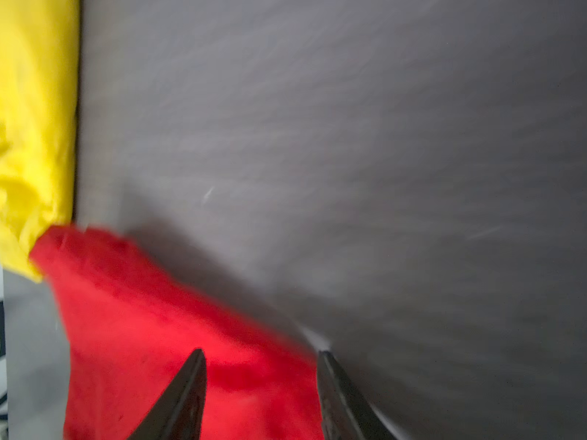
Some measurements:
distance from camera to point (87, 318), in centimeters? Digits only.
14.6

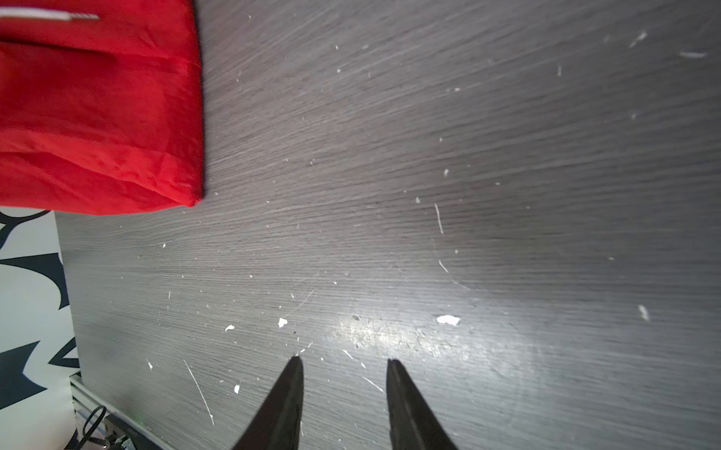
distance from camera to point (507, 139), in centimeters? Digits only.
12.6

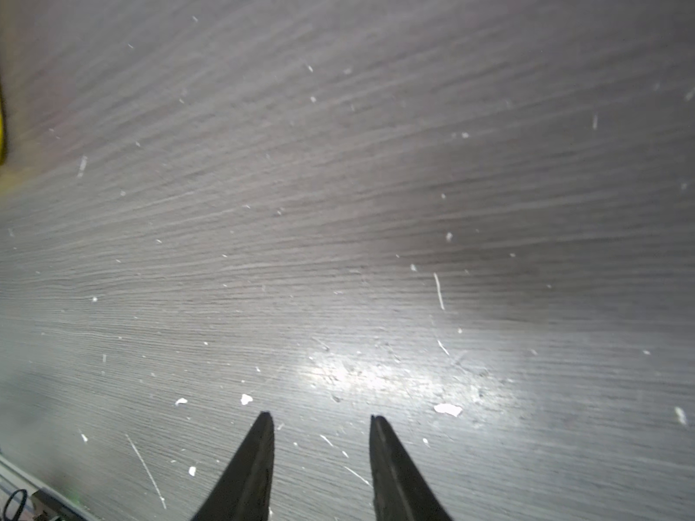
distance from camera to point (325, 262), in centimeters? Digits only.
16.4

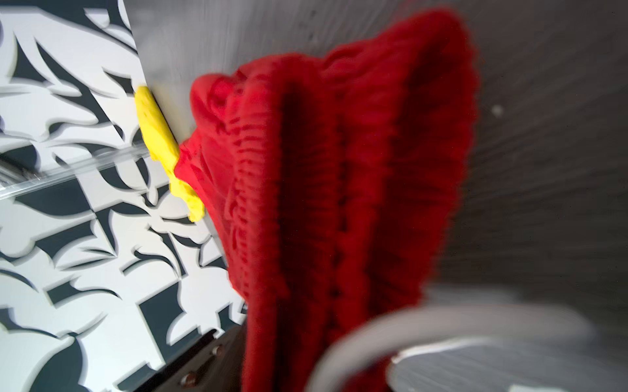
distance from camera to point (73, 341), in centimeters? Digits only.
64.0

